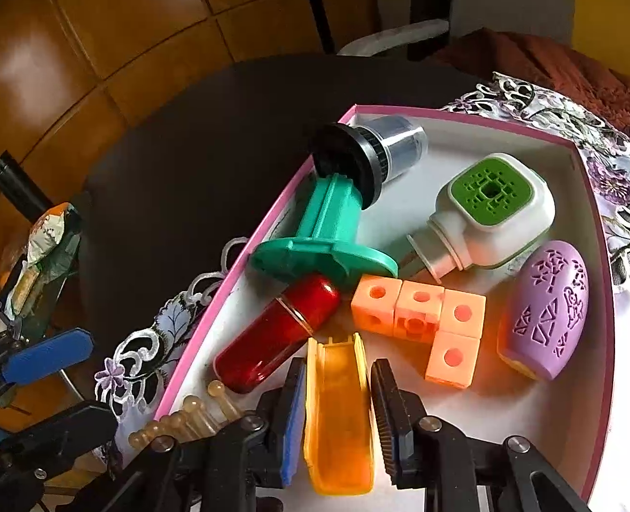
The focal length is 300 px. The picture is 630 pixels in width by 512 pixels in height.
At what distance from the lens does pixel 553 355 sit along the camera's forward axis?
0.088m

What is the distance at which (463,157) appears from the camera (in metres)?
0.202

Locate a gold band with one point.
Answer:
(296, 316)

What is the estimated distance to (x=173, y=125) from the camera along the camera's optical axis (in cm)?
45.5

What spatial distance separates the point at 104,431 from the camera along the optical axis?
0.244ft

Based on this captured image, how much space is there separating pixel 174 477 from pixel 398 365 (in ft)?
0.355

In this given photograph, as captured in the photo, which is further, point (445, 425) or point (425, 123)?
point (425, 123)

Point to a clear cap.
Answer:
[402,145]

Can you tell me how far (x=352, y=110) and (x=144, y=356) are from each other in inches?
9.80

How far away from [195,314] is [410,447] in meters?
0.158

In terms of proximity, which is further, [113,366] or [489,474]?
[113,366]

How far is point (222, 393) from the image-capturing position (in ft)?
0.390

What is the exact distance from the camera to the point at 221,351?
0.135 meters

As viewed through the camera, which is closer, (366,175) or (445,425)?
(445,425)

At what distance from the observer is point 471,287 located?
0.140 m

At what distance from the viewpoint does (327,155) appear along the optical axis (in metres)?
0.176

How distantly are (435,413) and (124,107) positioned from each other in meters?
0.943

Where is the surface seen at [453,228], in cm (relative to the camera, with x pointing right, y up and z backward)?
(6.4, 1.4, -12.8)

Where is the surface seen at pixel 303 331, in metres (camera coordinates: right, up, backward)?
(-0.005, -0.035, -0.133)
